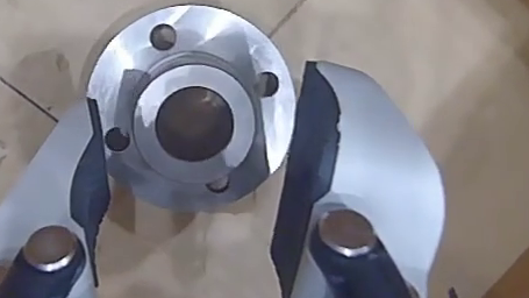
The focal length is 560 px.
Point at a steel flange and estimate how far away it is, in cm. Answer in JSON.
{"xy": [193, 120], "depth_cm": 13.9}
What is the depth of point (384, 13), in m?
0.159
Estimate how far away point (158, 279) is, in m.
0.169
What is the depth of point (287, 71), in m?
0.147
